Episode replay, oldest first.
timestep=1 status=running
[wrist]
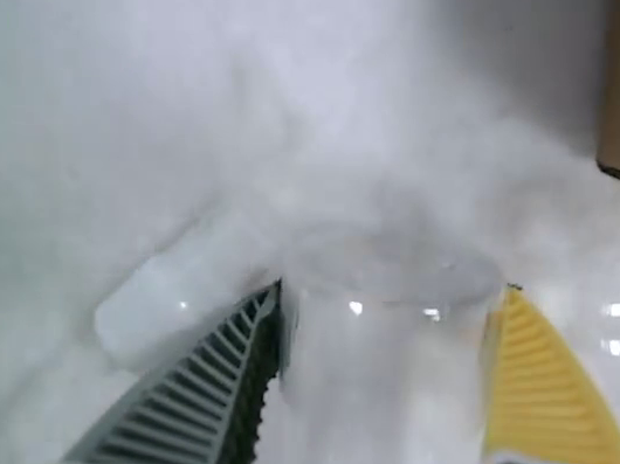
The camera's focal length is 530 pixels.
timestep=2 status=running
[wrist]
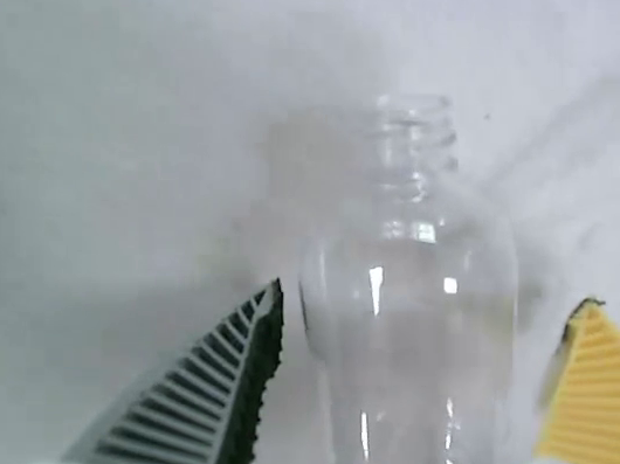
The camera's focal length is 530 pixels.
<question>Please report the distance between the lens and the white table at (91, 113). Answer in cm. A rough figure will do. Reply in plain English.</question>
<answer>I'd say 12 cm.</answer>
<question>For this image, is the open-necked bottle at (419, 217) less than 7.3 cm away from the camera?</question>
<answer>no</answer>
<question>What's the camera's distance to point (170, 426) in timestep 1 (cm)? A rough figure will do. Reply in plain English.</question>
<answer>9 cm, roughly.</answer>
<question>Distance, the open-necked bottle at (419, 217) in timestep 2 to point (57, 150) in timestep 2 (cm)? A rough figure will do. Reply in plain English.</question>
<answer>I get 8 cm.</answer>
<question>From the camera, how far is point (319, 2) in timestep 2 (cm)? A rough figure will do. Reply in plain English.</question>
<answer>Approximately 11 cm.</answer>
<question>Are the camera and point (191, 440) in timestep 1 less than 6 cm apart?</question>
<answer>no</answer>
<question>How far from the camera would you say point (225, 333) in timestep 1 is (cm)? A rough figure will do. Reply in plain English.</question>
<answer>About 12 cm.</answer>
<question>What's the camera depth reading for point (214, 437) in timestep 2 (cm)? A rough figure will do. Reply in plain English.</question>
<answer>Point (214, 437) in timestep 2 sits about 9 cm away.</answer>
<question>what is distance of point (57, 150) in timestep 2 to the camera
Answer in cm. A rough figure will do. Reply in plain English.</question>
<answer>Roughly 12 cm from the viewpoint.</answer>
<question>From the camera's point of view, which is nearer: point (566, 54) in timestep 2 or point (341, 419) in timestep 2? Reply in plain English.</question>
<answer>Point (566, 54) in timestep 2 is closer.</answer>
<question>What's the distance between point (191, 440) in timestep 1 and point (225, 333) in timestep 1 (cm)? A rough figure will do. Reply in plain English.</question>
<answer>About 3 cm.</answer>
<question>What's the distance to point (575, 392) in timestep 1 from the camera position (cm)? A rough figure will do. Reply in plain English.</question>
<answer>9 cm from the camera.</answer>
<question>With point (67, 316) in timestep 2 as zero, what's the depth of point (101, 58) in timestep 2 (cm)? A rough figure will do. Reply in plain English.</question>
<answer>Something like -2 cm.</answer>
